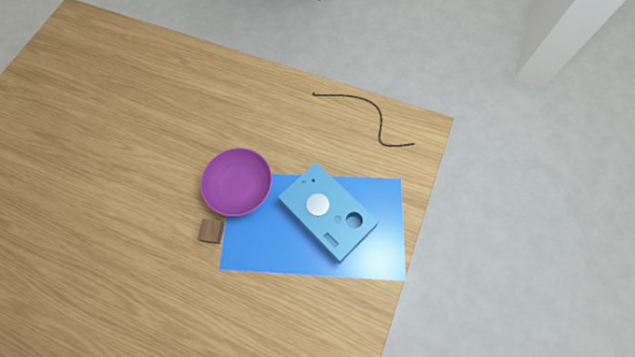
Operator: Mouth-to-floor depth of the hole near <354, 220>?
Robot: 4.5 cm
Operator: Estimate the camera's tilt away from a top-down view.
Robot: 19 deg
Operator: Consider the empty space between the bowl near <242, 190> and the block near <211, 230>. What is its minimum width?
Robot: 1.7 cm
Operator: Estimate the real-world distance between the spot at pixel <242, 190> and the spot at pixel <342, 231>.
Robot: 26.2 cm
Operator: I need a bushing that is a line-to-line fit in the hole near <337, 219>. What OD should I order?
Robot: 1.7 cm
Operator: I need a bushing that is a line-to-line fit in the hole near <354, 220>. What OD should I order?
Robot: 3.6 cm
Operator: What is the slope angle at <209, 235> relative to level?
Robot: 0 deg
